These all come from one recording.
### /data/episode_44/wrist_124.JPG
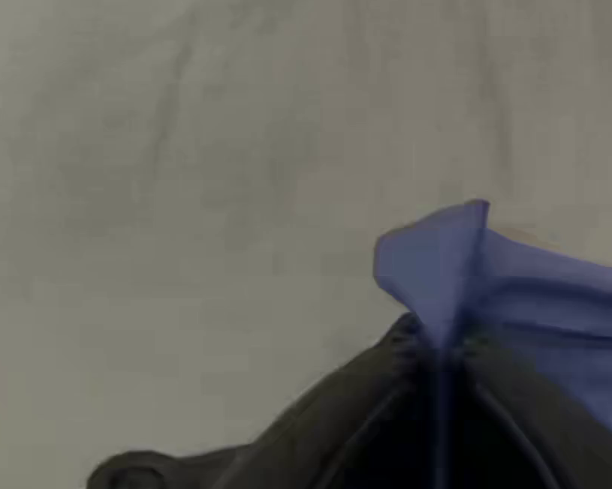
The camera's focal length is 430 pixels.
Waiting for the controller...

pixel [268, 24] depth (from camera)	165 mm.
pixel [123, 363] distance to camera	151 mm.
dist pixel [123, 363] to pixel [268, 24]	145 mm.
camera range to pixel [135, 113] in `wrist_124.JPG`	177 mm.
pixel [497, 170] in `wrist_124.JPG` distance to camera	121 mm.
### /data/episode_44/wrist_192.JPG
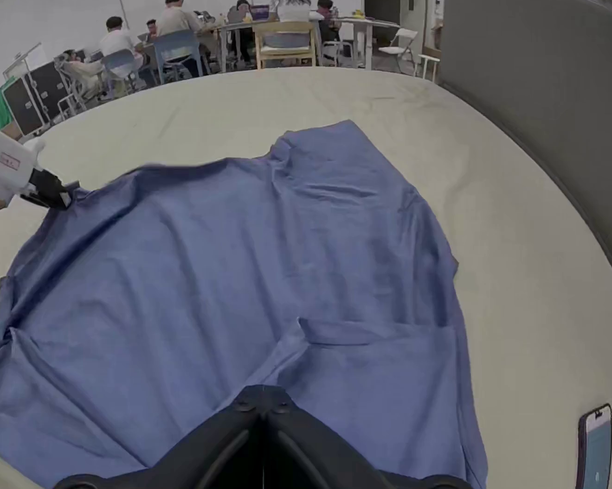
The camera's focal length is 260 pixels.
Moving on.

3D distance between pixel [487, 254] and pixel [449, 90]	956 mm.
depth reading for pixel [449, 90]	885 mm.
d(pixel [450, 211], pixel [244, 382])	328 mm.
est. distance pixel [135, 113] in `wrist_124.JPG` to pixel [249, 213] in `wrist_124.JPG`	78 mm.
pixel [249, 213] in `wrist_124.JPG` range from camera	146 mm.
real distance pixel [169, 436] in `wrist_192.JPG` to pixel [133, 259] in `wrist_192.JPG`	199 mm.
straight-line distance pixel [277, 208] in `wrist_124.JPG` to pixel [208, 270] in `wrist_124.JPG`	32 mm.
